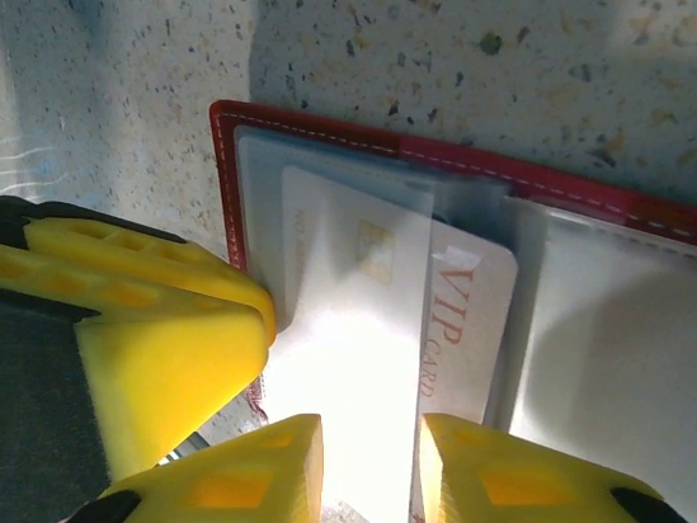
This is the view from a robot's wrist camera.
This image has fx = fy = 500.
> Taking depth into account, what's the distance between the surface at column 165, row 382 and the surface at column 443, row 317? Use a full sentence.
distance from the surface at column 165, row 382 to the surface at column 443, row 317 is roughly 54 mm
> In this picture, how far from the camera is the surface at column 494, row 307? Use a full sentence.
The depth of the surface at column 494, row 307 is 80 mm.
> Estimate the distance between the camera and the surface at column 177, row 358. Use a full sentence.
The distance between the lens and the surface at column 177, row 358 is 98 mm.
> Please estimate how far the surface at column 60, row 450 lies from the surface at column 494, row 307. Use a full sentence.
As the crow flies, the surface at column 60, row 450 to the surface at column 494, row 307 is 81 mm.
